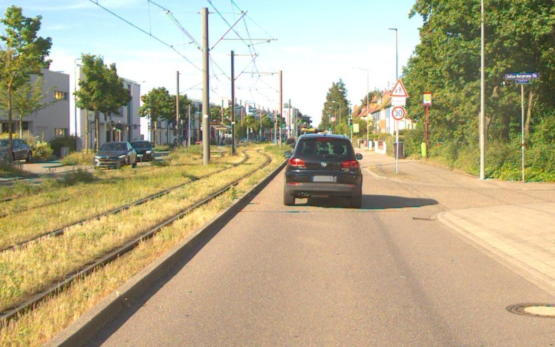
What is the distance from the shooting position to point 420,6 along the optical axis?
138 feet

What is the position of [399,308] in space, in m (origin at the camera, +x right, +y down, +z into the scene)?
(1.15, 1.21, 8.04)

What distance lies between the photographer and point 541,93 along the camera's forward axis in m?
36.7

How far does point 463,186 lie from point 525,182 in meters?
3.00

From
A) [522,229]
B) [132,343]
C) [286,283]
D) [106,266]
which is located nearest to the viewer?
[132,343]

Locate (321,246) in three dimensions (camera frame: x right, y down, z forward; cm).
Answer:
(65, 102, 1263)

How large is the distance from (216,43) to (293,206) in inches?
868

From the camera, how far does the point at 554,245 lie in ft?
40.3

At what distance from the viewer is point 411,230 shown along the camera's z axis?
600 inches

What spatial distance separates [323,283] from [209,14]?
32.3 meters

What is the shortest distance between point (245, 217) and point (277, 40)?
24.7 m

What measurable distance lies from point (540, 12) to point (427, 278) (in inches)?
895

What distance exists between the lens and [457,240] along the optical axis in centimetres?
1391

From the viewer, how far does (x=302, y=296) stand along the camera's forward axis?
8678 millimetres

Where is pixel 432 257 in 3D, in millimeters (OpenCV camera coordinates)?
(2134, 1099, 11713)

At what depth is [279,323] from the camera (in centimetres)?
742

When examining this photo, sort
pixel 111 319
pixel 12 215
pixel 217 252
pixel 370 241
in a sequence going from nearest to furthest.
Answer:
pixel 111 319 < pixel 217 252 < pixel 370 241 < pixel 12 215

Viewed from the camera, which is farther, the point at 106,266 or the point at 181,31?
the point at 181,31

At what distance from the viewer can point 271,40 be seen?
1610 inches

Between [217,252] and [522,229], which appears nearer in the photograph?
[217,252]

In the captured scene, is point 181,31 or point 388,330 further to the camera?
point 181,31

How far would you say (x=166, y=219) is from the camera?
16.2m

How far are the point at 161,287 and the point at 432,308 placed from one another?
2829mm
